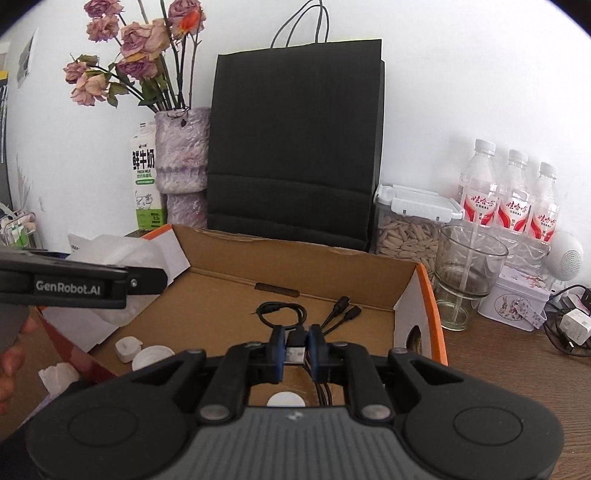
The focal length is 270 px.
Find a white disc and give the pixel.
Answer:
(285, 400)

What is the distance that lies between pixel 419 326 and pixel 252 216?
0.282 meters

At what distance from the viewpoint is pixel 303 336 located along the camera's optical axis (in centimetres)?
11.8

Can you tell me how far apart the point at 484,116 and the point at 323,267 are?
35.1 cm

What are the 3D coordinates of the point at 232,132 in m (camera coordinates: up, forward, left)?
(0.197, 0.359, 0.093)

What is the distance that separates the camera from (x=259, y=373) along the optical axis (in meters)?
0.087

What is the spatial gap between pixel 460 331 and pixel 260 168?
342mm

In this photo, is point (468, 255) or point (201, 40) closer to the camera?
point (468, 255)

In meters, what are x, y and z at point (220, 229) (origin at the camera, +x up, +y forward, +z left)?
(0.061, 0.429, 0.122)

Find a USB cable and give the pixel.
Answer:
(297, 346)

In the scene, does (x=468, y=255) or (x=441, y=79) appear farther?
(x=441, y=79)

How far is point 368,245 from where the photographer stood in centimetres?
35.8

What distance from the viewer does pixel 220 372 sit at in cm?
7.4

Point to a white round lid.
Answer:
(152,357)

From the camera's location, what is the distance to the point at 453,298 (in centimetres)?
27.5

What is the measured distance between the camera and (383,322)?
29.7 cm

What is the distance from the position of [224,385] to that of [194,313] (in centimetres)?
25.2

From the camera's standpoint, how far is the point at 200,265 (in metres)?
0.370

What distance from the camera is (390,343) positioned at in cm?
26.6
